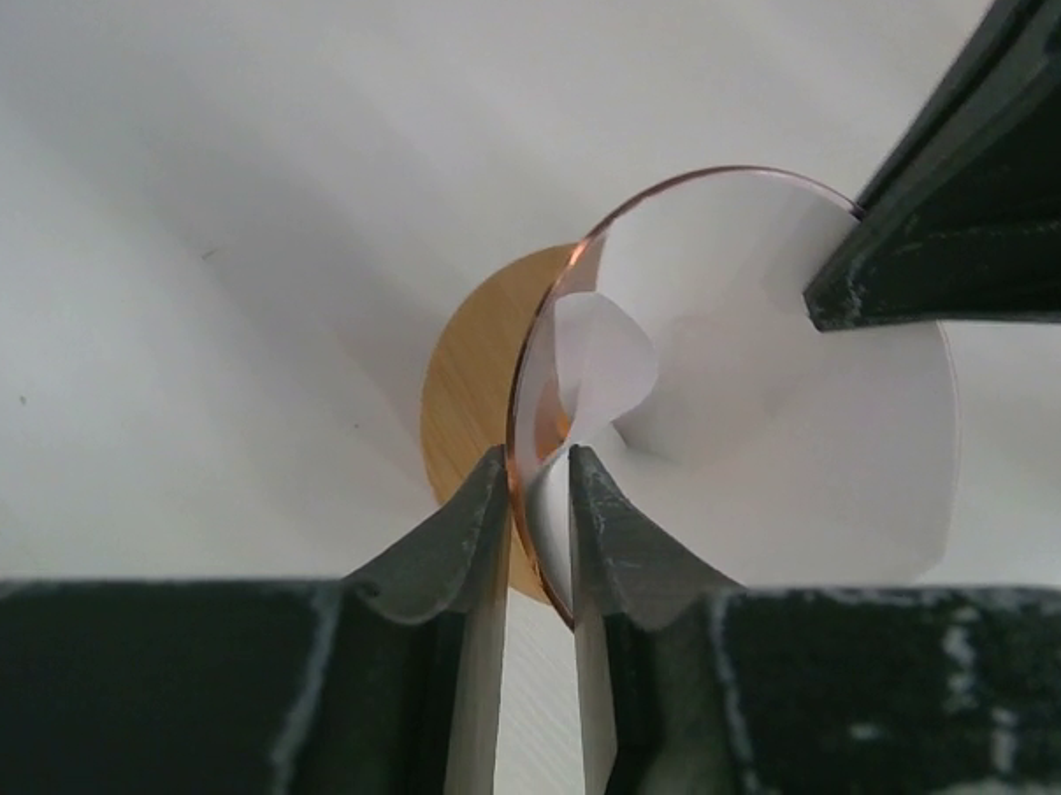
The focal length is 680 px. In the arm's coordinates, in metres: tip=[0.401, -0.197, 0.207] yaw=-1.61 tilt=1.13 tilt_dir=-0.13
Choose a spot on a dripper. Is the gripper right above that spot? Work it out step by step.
Dripper: pixel (538, 348)
Spot straight below the gripper: (473, 511)
Gap right in the picture ≈ -0.001 m
Gap up in the picture ≈ 0.023 m
Picture right, in the arm's axes = (cos(yaw), sin(yaw)) = (cos(-1.61), sin(-1.61)) = (-0.039, -0.999)
Picture up, in the arm's axes = (-sin(yaw), cos(yaw)) = (0.999, -0.039)
Move = gap right × picture right + gap up × picture up = -0.001 × (-0.039, -0.999) + 0.023 × (0.999, -0.039) = (0.023, 0.000) m
Goal = tip + move = (0.401, -0.197) + (0.023, 0.000) = (0.424, -0.197) m
Distance to move = √(0.023² + 0.000²) = 0.023 m
Lined up (within 0.02 m)? 0.023 ≥ 0.02, so no
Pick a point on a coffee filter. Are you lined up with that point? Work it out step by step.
Coffee filter: pixel (772, 429)
Spot straight below the gripper: (473, 511)
Gap right in the picture ≈ 0.068 m
Gap up in the picture ≈ 0.013 m
Picture right, in the arm's axes = (cos(yaw), sin(yaw)) = (cos(-1.61), sin(-1.61)) = (-0.039, -0.999)
Picture up, in the arm's axes = (-sin(yaw), cos(yaw)) = (0.999, -0.039)
Move = gap right × picture right + gap up × picture up = 0.068 × (-0.039, -0.999) + 0.013 × (0.999, -0.039) = (0.010, -0.068) m
Goal = tip + move = (0.401, -0.197) + (0.010, -0.068) = (0.411, -0.265) m
Distance to move = √(0.010² + (-0.068)²) = 0.069 m
Lined up (within 0.02 m)? 0.069 ≥ 0.02, so no
